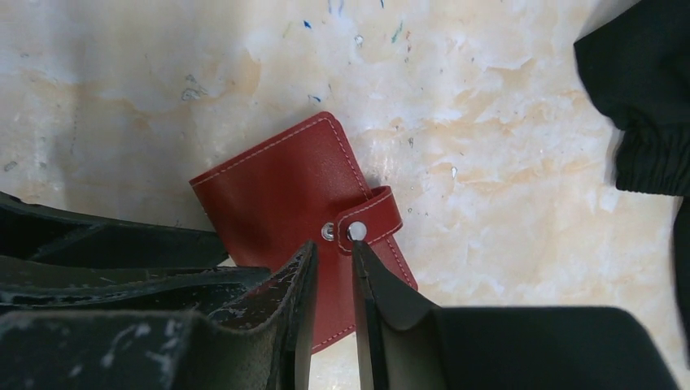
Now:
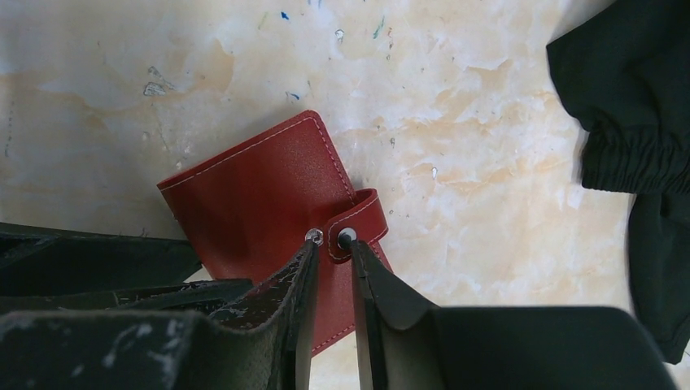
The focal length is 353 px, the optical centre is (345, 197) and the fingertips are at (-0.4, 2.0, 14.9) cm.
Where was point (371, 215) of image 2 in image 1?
[384, 210]
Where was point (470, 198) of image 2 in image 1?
[492, 198]
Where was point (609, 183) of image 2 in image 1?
[644, 184]
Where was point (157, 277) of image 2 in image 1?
[190, 263]
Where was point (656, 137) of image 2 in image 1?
out of view
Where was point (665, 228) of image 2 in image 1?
out of view
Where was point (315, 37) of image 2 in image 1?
[335, 44]
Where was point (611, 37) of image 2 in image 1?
[643, 31]
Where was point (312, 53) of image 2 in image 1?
[333, 58]
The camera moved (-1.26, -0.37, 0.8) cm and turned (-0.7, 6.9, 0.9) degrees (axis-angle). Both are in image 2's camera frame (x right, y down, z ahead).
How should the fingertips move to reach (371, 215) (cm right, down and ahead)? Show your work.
Match in image 1: (384, 210)
Lens distortion: small
Corrected for the turn = (384, 210) rotated by (0.7, -6.9, -0.9) degrees = (341, 205)
Shift in x = 341 - 371 = -30 px
Pixels from centre = 341 - 345 = -4 px
Depth = (focal length * move right - pixels from centre * move ahead) / shift = (353 * (-1.26) - (-4) * 0.8) / (-30) = (-444.78 - (-3.2)) / (-30) = -441.58 / (-30) = 14.7 cm
Right of the camera = (x - centre x) * depth / focal length = (371 - 345) * 14.7 / 353 = 1.1 cm
Down from the camera = (y - centre y) * depth / focal length = (215 - 197) * 14.7 / 353 = 0.7 cm
From the fingertips = (right, down, depth) - fingertips = (1.1, 0.7, 14.7) - (-0.4, 2.0, 14.9) = (1.5, -1.3, -0.2) cm
Would closing now pinch that exact spot? maybe
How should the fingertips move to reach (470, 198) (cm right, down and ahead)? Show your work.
Match in image 1: (492, 198)
Lens distortion: small
Corrected for the turn = (492, 198) rotated by (0.7, -6.9, -0.9) degrees = (444, 192)
Shift in x = 444 - 470 = -26 px
Pixels from centre = 444 - 345 = 99 px
Depth = (focal length * move right - pixels from centre * move ahead) / shift = (353 * (-1.26) - 99 * 0.8) / (-26) = (-444.78 - 79.2) / (-26) = -523.98 / (-26) = 20.2 cm
Right of the camera = (x - centre x) * depth / focal length = (470 - 345) * 20.2 / 353 = 7.2 cm
Down from the camera = (y - centre y) * depth / focal length = (198 - 197) * 20.2 / 353 = 0.1 cm
From the fingertips = (right, down, depth) - fingertips = (7.2, 0.1, 20.2) - (-0.4, 2.0, 14.9) = (7.6, -1.9, 5.3) cm
Would closing now pinch that exact spot? no
